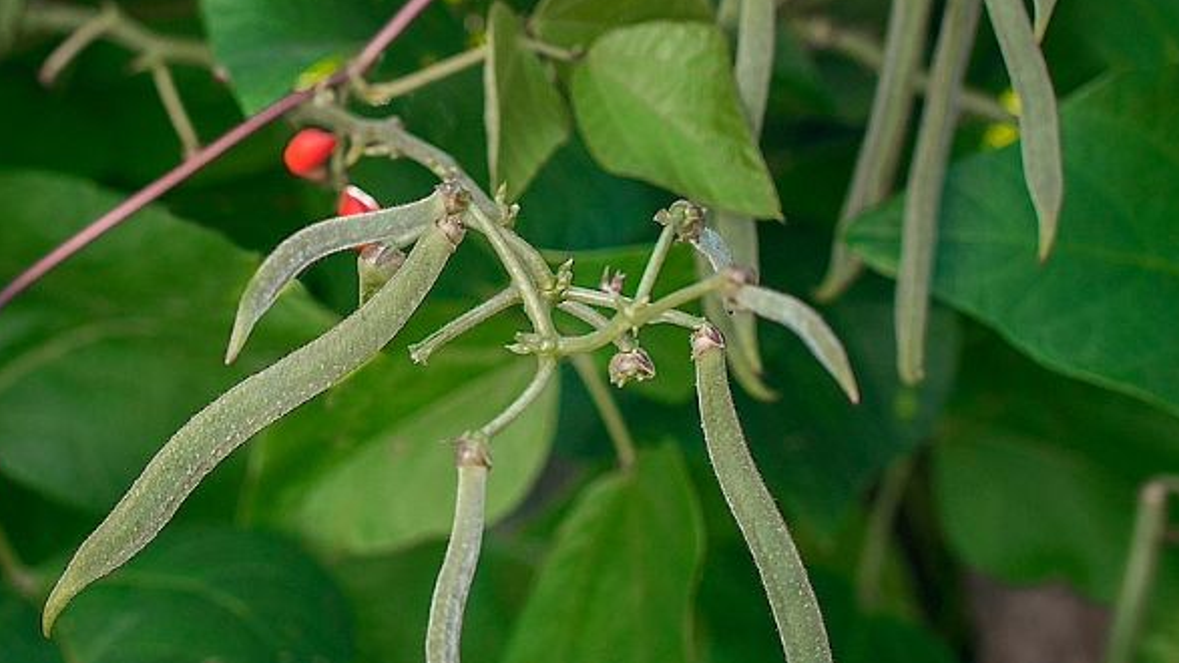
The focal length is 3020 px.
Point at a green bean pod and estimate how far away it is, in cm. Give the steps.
Position in the image: (250, 418)
Endpoints: (45, 611), (462, 234)
Span in pixels = √((462 − 45)² + (611 − 234)²) = 562 px
Actual span ≈ 8.2 cm
Depth = focal length × actual span / span in pixels = 3020 × 8.2 / 562 = 44.1 cm
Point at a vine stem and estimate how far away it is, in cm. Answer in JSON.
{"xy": [272, 109], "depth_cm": 55.7}
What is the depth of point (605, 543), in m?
0.64
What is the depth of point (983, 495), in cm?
78.7
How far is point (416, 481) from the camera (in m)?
0.65
